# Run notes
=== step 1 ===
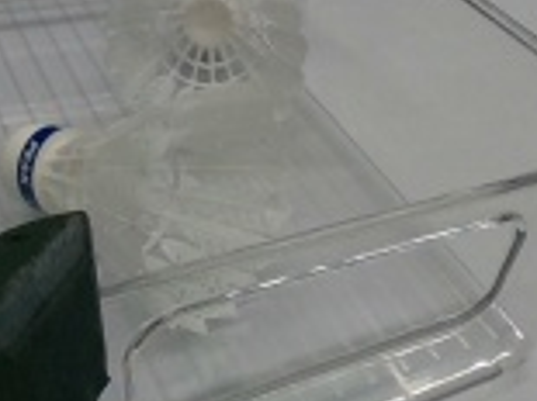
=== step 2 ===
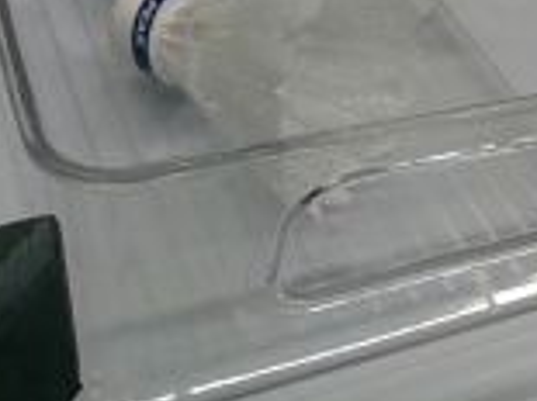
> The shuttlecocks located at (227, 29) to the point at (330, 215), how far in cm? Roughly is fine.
6
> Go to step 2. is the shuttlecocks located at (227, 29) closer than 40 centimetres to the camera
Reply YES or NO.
YES.
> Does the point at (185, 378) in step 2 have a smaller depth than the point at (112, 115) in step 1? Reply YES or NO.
YES.
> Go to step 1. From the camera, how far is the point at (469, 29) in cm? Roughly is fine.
21
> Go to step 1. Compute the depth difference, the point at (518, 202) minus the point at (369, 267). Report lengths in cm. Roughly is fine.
-9
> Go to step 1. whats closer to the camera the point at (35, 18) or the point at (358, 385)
point at (358, 385)
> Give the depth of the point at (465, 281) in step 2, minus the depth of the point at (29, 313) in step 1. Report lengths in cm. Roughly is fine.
11
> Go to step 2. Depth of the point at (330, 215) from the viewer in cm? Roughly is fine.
20
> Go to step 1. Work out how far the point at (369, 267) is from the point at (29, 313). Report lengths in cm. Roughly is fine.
16
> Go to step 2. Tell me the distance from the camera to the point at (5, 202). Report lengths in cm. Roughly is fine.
19
